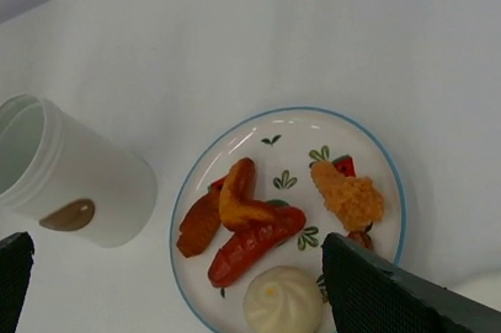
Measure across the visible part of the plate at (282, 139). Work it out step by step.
Physical size ≈ 20.6 cm
Edges: (180, 290), (382, 146)
Apparent size = √((382 − 180)² + (290 − 146)²) = 248 px
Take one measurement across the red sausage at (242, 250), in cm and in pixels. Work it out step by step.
Physical size ≈ 9.1 cm
Edges: (209, 277), (297, 209)
Apparent size = √((297 − 209)² + (277 − 209)²) = 111 px
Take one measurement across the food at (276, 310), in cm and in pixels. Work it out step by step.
Physical size ≈ 5.8 cm
Edges: (250, 327), (317, 285)
Apparent size = √((317 − 250)² + (327 − 285)²) = 79 px
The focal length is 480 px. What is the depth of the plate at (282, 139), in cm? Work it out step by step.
Depth = focal length × physical size / apparent size = 480 × 20.6 / 248 = 39.9 cm
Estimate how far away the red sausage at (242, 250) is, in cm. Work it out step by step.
Depth = focal length × physical size / apparent size = 480 × 9.1 / 111 = 39.4 cm
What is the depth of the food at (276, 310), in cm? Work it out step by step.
Depth = focal length × physical size / apparent size = 480 × 5.8 / 79 = 35.2 cm
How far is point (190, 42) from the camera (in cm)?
56.3
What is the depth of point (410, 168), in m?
0.368
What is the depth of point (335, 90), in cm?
43.0
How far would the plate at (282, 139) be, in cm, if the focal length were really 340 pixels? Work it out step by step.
Depth = focal length × physical size / apparent size = 340 × 20.6 / 248 = 28.2 cm
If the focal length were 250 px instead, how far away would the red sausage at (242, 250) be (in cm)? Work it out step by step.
Depth = focal length × physical size / apparent size = 250 × 9.1 / 111 = 20.5 cm
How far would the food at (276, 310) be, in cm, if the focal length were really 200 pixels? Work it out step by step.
Depth = focal length × physical size / apparent size = 200 × 5.8 / 79 = 14.7 cm
